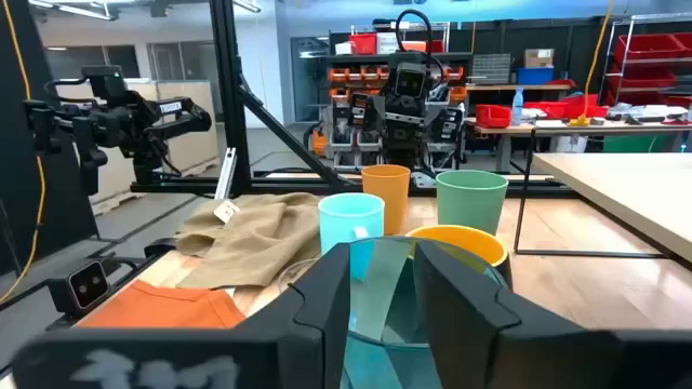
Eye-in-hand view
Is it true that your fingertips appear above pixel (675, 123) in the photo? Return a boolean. false
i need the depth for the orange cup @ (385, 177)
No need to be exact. 53 centimeters
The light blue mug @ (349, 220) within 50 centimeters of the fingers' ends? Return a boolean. true
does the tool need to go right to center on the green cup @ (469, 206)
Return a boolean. true
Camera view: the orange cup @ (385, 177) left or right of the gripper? right
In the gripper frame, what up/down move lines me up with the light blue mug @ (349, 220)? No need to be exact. down by 12 centimeters
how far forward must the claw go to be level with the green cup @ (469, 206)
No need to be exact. 27 centimeters
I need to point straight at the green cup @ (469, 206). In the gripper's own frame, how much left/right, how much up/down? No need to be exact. right by 13 centimeters, then down by 10 centimeters
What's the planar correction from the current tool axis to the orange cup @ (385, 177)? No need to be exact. right by 5 centimeters, then down by 10 centimeters
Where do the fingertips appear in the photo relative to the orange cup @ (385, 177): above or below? below
